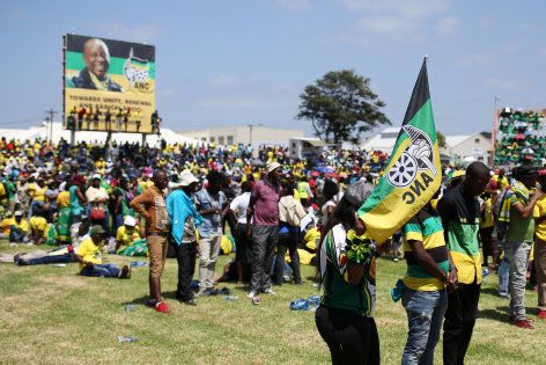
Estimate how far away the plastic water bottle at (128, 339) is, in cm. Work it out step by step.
Edges: (116, 339), (138, 339)
Physical size ≈ 23.0 cm
Size in the image = 138 - 116 = 22 px
Focal length ≈ 600 px
Depth = focal length * physical size / size in the image = 600 * 23.0 / 22 = 627.3 cm
